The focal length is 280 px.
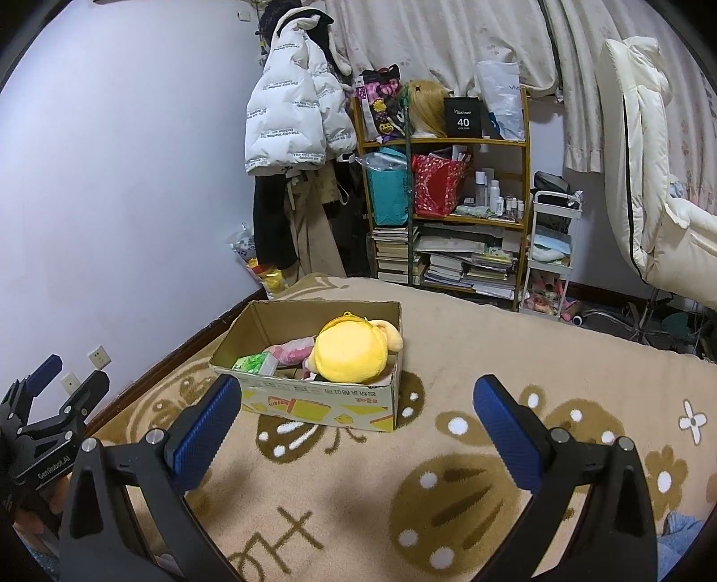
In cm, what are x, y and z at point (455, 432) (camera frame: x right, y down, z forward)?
(12.7, 17.8, 31.4)

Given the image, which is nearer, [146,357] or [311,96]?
[311,96]

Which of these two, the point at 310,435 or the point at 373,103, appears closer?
the point at 310,435

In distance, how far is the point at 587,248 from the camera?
99.1cm

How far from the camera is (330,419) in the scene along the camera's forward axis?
33.4 cm

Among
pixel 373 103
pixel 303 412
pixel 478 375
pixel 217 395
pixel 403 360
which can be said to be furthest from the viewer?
pixel 373 103

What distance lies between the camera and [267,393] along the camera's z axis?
324 mm

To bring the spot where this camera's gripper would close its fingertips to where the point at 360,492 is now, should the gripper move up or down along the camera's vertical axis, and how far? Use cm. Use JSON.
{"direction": "down", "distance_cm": 19.5}

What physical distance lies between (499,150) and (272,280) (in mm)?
1258

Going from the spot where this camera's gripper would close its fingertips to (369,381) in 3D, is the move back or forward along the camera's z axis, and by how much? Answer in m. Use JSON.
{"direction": "forward", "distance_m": 0.176}

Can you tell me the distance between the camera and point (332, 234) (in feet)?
4.12

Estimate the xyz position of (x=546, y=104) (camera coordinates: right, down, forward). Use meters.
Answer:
(0.830, -0.845, 0.777)

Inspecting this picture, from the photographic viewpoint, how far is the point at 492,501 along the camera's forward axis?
0.734 feet

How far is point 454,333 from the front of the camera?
48.1 centimetres

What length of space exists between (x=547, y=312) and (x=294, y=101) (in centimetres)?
131.5

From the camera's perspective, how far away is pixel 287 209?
3.751 feet

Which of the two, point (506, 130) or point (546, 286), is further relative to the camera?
point (546, 286)

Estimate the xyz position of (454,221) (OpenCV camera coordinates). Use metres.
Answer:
(0.406, -0.317, 1.092)

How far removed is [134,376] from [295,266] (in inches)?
38.39

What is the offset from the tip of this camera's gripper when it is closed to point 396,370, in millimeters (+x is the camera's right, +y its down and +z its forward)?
(41, 43, 161)

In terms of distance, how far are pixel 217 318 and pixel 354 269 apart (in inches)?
30.06

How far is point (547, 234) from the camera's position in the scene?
36.59 inches

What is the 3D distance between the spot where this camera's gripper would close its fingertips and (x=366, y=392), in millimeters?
165

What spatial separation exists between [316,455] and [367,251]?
1.11 metres

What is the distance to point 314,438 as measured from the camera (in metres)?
0.34

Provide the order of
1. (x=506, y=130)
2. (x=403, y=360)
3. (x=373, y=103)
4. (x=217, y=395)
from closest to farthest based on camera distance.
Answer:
(x=217, y=395)
(x=403, y=360)
(x=506, y=130)
(x=373, y=103)

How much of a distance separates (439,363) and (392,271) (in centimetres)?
89.0
